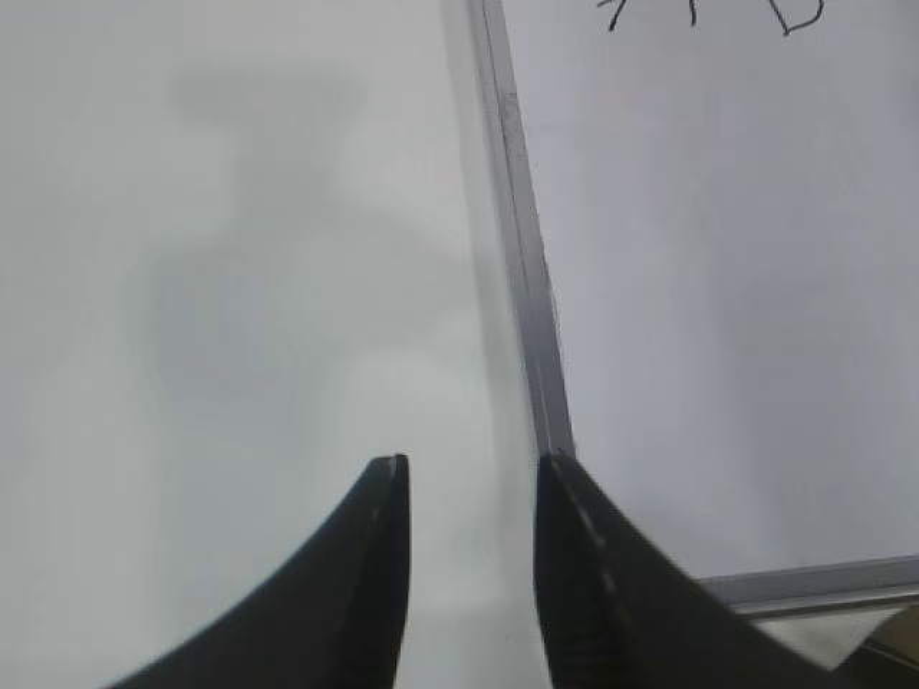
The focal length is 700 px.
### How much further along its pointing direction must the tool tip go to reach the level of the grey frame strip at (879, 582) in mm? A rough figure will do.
173

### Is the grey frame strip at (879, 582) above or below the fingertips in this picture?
below

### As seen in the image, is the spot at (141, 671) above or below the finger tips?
below

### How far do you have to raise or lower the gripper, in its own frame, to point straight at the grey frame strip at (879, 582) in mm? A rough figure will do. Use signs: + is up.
-166

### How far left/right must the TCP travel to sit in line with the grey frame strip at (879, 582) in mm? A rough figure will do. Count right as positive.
197

